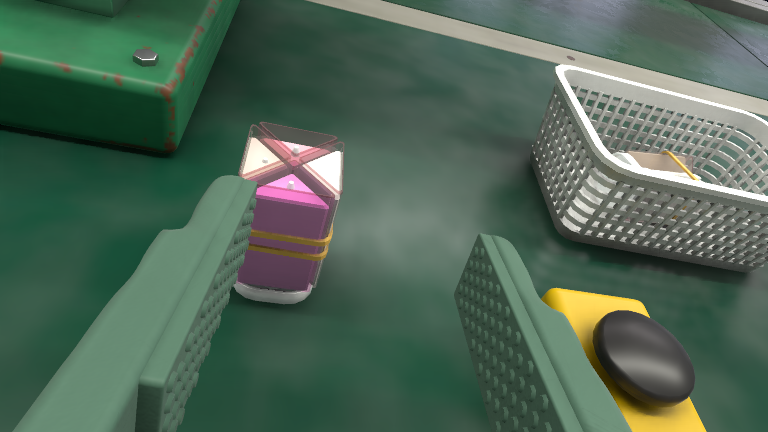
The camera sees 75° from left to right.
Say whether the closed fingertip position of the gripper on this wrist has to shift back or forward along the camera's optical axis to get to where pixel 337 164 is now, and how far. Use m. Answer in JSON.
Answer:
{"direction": "forward", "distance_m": 0.035}

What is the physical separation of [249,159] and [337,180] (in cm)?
3.1

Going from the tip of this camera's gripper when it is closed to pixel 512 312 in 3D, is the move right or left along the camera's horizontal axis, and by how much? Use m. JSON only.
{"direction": "right", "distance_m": 0.034}

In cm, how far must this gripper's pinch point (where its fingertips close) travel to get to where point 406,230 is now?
11.0

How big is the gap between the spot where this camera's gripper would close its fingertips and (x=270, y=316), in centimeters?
7.5

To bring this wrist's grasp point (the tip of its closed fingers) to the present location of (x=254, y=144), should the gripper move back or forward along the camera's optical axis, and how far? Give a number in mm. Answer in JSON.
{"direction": "forward", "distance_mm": 33}

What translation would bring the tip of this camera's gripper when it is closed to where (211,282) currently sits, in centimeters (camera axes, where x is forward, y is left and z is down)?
(-5.7, 2.4, 0.8)

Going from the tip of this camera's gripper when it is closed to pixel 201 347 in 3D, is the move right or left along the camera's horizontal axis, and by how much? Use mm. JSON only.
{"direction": "left", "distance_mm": 26}

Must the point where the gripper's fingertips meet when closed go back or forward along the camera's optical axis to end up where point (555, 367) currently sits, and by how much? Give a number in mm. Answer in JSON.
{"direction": "back", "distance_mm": 53}

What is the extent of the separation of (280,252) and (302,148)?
40 mm

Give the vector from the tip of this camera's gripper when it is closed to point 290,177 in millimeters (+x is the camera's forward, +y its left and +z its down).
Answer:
(27, 26, -17)

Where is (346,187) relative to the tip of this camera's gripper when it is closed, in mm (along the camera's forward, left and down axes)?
(120, 14, -19)

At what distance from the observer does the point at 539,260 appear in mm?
266

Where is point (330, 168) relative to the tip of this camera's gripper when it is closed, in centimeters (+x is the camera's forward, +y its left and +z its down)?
(3.3, 1.3, -2.0)

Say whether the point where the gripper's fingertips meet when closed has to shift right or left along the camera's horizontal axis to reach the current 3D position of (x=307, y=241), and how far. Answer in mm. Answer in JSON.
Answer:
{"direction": "left", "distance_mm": 21}

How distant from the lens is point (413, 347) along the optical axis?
20.7 centimetres

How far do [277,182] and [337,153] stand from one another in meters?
0.03

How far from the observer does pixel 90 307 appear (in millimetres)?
182

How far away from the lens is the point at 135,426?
2.79 inches

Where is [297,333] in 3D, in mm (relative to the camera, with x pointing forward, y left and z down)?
(197, 34, 46)
